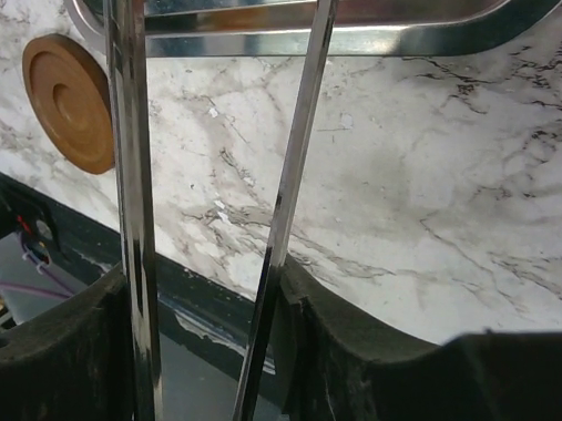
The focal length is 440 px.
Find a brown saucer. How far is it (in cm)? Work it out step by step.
Position in the image: (64, 80)
Edges: (47, 36), (100, 172)
Apparent size = √((100 − 47)² + (172 − 36)²) = 146 px
Real size ≈ 10.6 cm
Depth = focal length × real size ÷ apparent size = 440 × 10.6 ÷ 146 = 31.9 cm
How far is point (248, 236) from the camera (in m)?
0.294
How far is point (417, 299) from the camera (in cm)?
23.1
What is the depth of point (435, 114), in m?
0.176
